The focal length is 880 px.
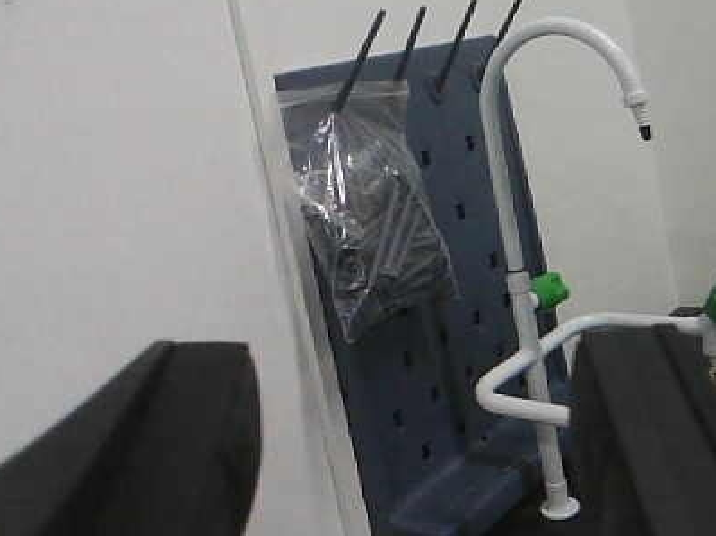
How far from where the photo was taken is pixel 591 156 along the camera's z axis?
1.382 metres

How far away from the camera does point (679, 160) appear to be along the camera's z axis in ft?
4.880

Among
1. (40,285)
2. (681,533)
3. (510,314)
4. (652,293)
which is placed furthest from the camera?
(652,293)

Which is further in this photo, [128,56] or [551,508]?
[551,508]

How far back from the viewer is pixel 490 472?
1072mm

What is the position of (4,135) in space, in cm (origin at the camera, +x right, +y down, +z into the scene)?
(-29.2, -11.1, 74.3)

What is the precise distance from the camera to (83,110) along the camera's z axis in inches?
31.11

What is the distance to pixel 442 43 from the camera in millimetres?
1124

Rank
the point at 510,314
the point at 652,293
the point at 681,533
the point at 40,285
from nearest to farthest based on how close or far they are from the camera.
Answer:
the point at 681,533, the point at 40,285, the point at 510,314, the point at 652,293

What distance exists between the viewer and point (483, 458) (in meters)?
1.110

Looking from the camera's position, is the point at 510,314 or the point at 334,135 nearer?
the point at 334,135

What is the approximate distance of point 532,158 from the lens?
126.4cm

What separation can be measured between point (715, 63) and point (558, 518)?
79.7cm

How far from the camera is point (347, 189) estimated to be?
37.04 inches

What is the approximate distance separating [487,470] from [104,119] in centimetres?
60.3

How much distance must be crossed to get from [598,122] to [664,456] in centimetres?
137.9

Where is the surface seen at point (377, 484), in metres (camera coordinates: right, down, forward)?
(0.023, 0.240, 1.017)

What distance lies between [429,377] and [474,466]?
0.122m

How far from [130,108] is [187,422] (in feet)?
2.505

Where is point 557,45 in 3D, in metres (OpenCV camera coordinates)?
(0.305, -0.341, 1.308)

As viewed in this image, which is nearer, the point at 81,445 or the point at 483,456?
the point at 81,445

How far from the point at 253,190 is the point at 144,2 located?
0.717 feet

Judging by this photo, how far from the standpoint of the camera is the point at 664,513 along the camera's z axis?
82mm
